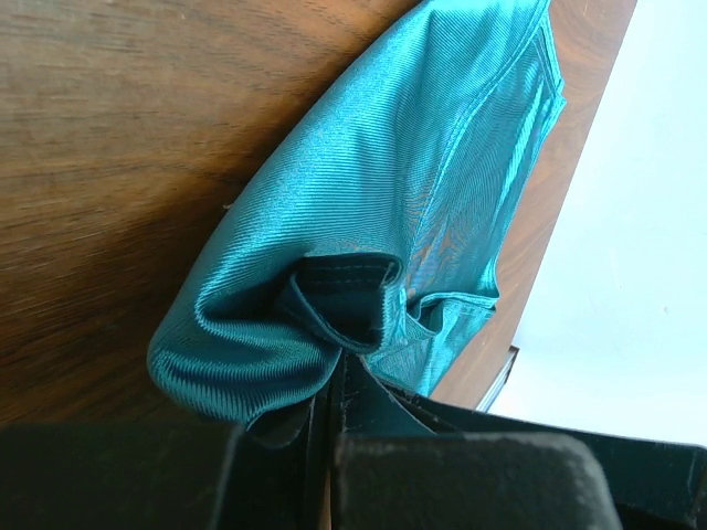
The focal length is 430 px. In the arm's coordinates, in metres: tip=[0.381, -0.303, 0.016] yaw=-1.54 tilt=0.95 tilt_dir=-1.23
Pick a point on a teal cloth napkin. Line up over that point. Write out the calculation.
Teal cloth napkin: at (418, 168)
Going straight down, the gripper lands at: (336, 339)
Gap right in the picture ~ 0.056 m
Gap up in the picture ~ 0.044 m
Picture right, in the arm's axes = (cos(yaw), sin(yaw)) = (cos(-1.54), sin(-1.54)) = (0.031, -1.000)
Picture up, in the arm's axes = (-sin(yaw), cos(yaw)) = (1.000, 0.031)
Move = gap right * picture right + gap up * picture up = 0.056 * (0.031, -1.000) + 0.044 * (1.000, 0.031) = (0.046, -0.055) m
New position = tip + move = (0.381, -0.303) + (0.046, -0.055) = (0.427, -0.358) m
Length of the move = sqrt(0.046**2 + (-0.055)**2) = 0.072 m
Already lined up (within 0.02 m)? 0.072 >= 0.02, so no
